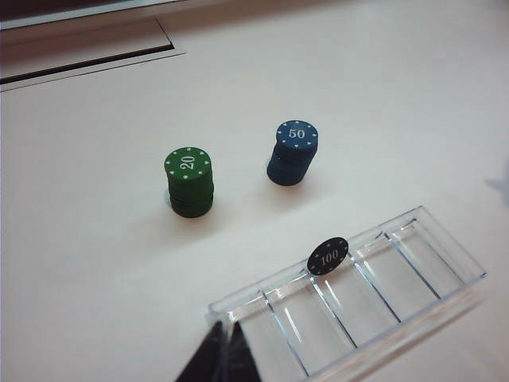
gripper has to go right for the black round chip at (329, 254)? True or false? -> true
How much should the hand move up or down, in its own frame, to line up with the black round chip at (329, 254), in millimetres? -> 101 mm down
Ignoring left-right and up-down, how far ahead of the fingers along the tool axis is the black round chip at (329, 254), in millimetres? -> approximately 161 mm
